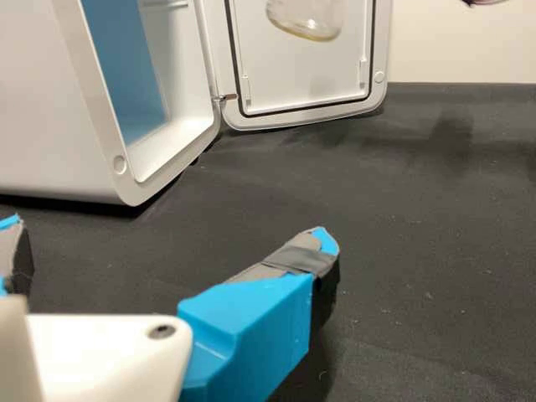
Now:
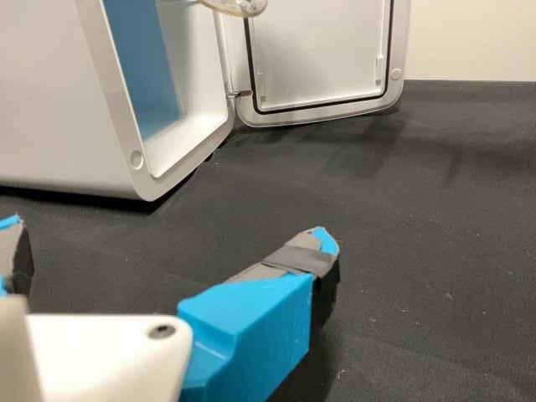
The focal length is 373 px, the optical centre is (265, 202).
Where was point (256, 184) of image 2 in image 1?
[242, 187]
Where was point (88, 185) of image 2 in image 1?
[71, 191]
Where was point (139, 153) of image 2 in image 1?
[122, 158]
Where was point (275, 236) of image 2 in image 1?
[259, 239]
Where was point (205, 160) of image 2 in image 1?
[191, 164]
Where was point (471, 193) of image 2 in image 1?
[452, 193]
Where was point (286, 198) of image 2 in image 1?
[271, 201]
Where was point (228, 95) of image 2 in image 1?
[213, 98]
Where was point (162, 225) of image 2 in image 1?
[147, 230]
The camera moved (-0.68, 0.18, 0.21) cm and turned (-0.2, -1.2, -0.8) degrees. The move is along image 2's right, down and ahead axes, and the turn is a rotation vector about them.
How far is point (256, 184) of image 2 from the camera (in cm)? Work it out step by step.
Same point in image 1: (242, 187)
Lens distortion: small
With the camera's turn undone = (242, 187) rotated by (0.2, 1.2, 0.8) degrees = (250, 185)
Parallax in x = 250 - 256 = -6 px, too small to triangulate
Estimated depth ≈ 41.7 cm
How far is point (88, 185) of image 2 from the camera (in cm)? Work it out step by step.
Same point in image 1: (71, 191)
Lens distortion: small
With the camera's turn undone = (71, 191) rotated by (0.2, 1.2, 0.8) degrees = (81, 187)
Parallax in x = 81 - 88 = -7 px, too small to triangulate
Estimated depth ≈ 37.2 cm
